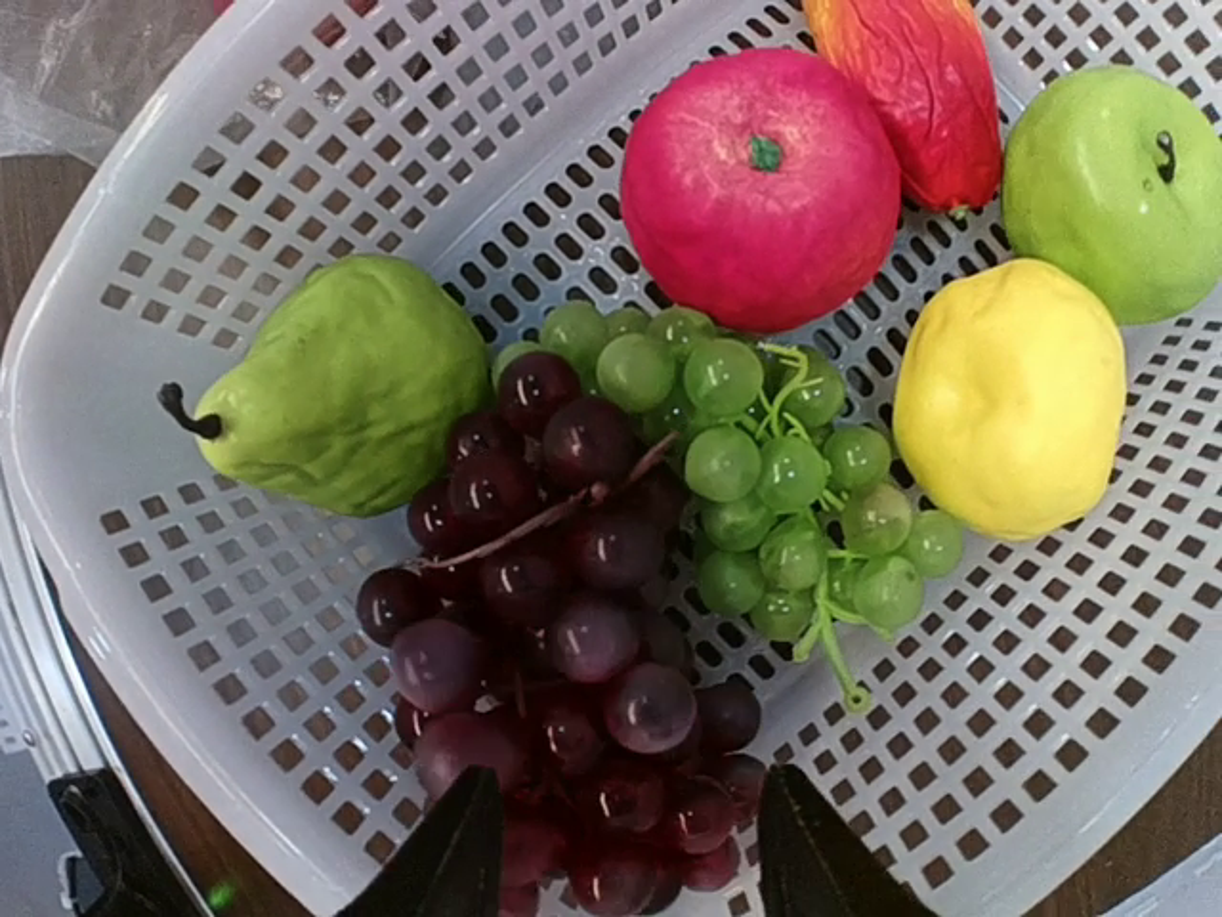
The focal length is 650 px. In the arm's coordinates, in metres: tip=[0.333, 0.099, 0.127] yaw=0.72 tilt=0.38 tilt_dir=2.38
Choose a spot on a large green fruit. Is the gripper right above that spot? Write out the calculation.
Large green fruit: pixel (340, 402)
Where the gripper would land: (636, 712)
Offset right in the image: about -0.066 m
Offset up in the image: about 0.066 m
Image right, in the arm's axes = (cos(yaw), sin(yaw)) = (cos(0.72), sin(0.72)) = (0.752, 0.659)
Image up, in the arm's axes = (-sin(yaw), cos(yaw)) = (-0.659, 0.752)
Move = offset right * image right + offset up * image up = -0.066 * (0.752, 0.659) + 0.066 * (-0.659, 0.752) = (-0.093, 0.006) m
Goal = tip + move = (0.333, 0.099) + (-0.093, 0.006) = (0.240, 0.105) m
Length of the move = sqrt((-0.093)^2 + 0.006^2) = 0.093 m
Lined up (within 0.02 m)? 0.093 >= 0.02, so no
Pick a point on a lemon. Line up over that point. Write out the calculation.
Lemon: pixel (1012, 373)
Where the gripper would land: (636, 712)
Offset right in the image: about 0.090 m
Offset up in the image: about 0.070 m
Image right, in the arm's axes = (cos(yaw), sin(yaw)) = (cos(0.72), sin(0.72)) = (0.752, 0.659)
Image up, in the arm's axes = (-sin(yaw), cos(yaw)) = (-0.659, 0.752)
Move = offset right * image right + offset up * image up = 0.090 * (0.752, 0.659) + 0.070 * (-0.659, 0.752) = (0.022, 0.112) m
Goal = tip + move = (0.333, 0.099) + (0.022, 0.112) = (0.355, 0.211) m
Length of the move = sqrt(0.022^2 + 0.112^2) = 0.114 m
Lined up already (within 0.02 m)? 0.114 >= 0.02, so no
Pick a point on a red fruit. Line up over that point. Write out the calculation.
Red fruit: pixel (760, 170)
Where the gripper would land: (636, 712)
Offset right in the image: about 0.029 m
Offset up in the image: about 0.113 m
Image right, in the arm's axes = (cos(yaw), sin(yaw)) = (cos(0.72), sin(0.72)) = (0.752, 0.659)
Image up, in the arm's axes = (-sin(yaw), cos(yaw)) = (-0.659, 0.752)
Move = offset right * image right + offset up * image up = 0.029 * (0.752, 0.659) + 0.113 * (-0.659, 0.752) = (-0.053, 0.104) m
Goal = tip + move = (0.333, 0.099) + (-0.053, 0.104) = (0.280, 0.203) m
Length of the move = sqrt((-0.053)^2 + 0.104^2) = 0.117 m
Lined up already (within 0.02 m)? 0.117 >= 0.02, so no
